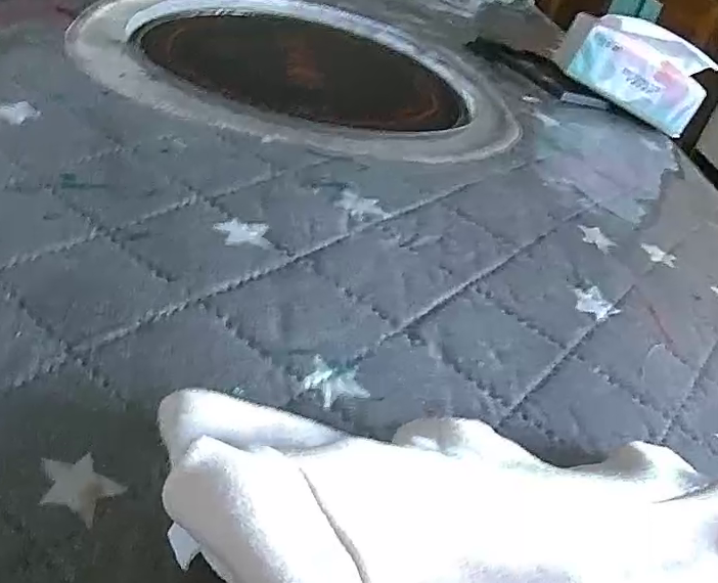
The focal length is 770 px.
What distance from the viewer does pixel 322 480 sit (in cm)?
16.1

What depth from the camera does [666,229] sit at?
18.46 inches

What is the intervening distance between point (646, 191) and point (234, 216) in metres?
0.321

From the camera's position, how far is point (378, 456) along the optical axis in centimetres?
18.1

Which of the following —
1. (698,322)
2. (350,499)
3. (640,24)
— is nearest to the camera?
(350,499)

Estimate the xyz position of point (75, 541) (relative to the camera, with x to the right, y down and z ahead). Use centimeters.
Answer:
(-7.4, 6.3, 18.0)

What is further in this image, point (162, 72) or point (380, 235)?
point (162, 72)

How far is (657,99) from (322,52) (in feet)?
0.989

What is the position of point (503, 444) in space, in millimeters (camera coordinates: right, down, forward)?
(45, 46, 228)

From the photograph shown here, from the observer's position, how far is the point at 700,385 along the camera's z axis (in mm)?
330

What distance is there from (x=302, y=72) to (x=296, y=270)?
0.250 metres

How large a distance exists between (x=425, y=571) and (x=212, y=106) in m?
0.316

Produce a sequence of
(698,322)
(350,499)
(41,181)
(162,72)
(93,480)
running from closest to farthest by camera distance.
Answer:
(350,499), (93,480), (41,181), (698,322), (162,72)

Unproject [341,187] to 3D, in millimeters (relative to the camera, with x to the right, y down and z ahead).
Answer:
(-9, -51, 374)

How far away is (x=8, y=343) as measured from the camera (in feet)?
0.752

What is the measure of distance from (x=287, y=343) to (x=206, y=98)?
0.216 meters

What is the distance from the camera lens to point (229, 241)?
1.012 feet

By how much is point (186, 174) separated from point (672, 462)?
24.1 centimetres

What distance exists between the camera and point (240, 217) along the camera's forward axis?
1.070 feet

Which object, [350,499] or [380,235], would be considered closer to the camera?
[350,499]

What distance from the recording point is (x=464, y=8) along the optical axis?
0.823 meters

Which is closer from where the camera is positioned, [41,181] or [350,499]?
[350,499]

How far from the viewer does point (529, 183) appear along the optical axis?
1.482 ft
